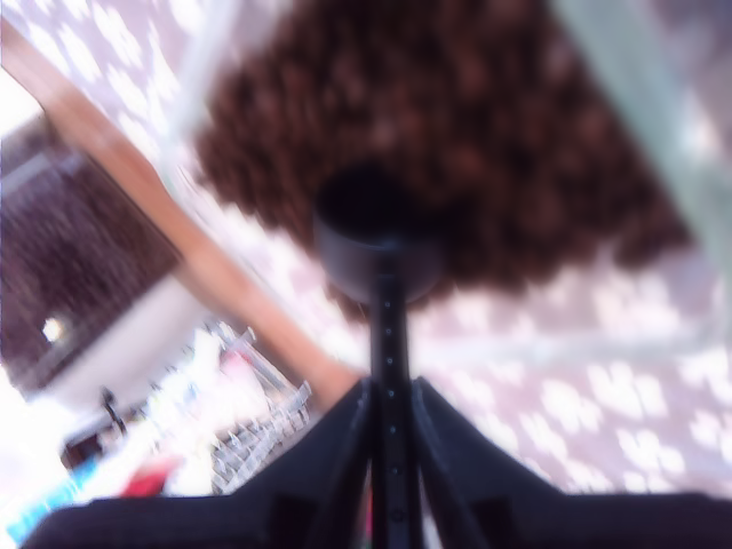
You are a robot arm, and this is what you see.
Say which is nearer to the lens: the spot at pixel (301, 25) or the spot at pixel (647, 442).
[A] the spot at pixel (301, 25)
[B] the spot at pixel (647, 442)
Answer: A
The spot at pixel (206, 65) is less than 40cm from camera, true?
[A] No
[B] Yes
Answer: B
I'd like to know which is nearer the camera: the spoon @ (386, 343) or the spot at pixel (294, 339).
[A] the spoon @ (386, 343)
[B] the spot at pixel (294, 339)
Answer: A
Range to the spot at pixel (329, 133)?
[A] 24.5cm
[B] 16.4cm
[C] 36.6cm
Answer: B
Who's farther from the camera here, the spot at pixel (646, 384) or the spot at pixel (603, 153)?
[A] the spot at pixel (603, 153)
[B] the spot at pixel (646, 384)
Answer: B
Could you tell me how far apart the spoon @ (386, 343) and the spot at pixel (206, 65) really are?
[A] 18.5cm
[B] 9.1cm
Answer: A
